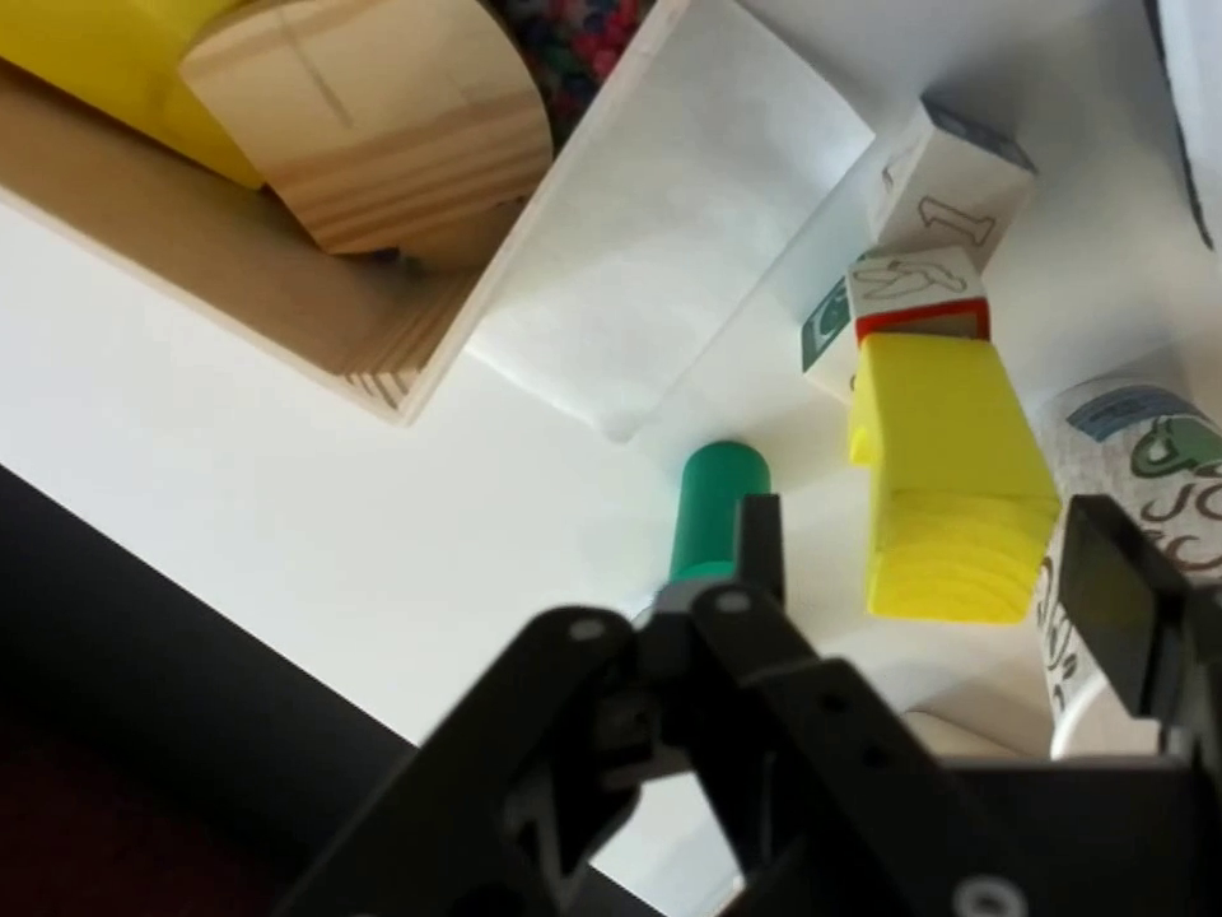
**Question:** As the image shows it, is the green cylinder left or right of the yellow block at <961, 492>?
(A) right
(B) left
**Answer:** B

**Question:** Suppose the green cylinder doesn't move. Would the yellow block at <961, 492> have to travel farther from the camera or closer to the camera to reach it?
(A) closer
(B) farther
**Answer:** B

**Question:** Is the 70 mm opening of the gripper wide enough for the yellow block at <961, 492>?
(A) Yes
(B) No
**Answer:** A

